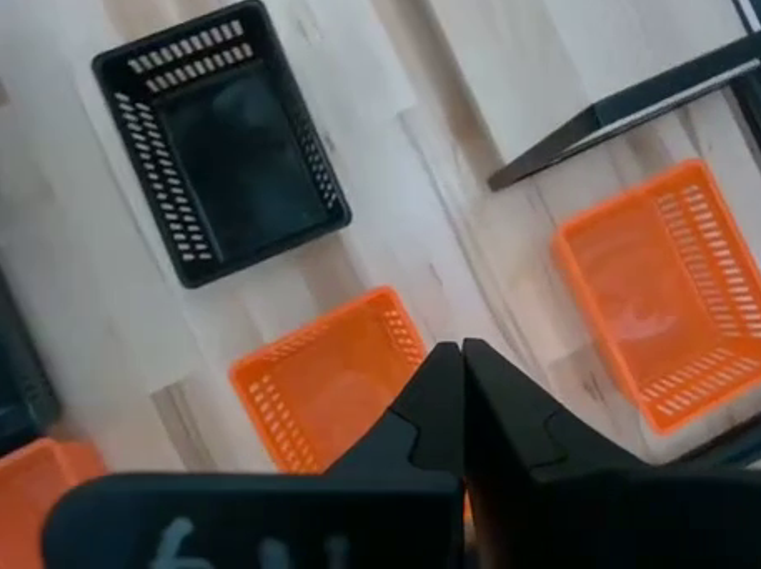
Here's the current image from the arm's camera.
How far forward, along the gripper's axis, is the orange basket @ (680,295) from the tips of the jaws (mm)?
276 mm
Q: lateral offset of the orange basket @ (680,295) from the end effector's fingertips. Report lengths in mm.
right 196 mm
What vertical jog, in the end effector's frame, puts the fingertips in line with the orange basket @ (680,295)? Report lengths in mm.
down 100 mm
